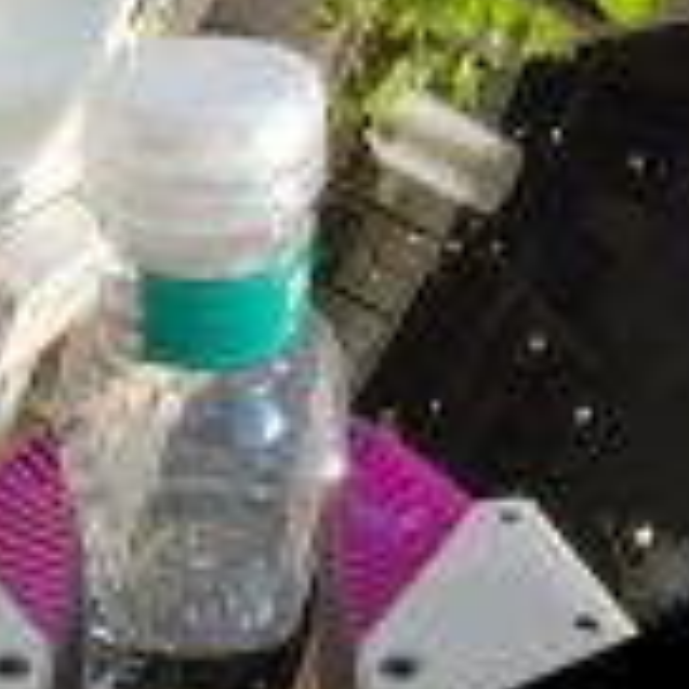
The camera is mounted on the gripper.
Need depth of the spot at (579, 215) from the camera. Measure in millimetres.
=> 4469 mm
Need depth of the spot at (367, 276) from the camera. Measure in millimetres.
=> 6697 mm
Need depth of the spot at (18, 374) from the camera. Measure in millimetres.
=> 493 mm
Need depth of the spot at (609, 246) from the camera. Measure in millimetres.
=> 4029 mm
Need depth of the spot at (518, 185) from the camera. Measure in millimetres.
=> 5437 mm
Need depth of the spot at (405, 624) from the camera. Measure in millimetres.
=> 89 mm
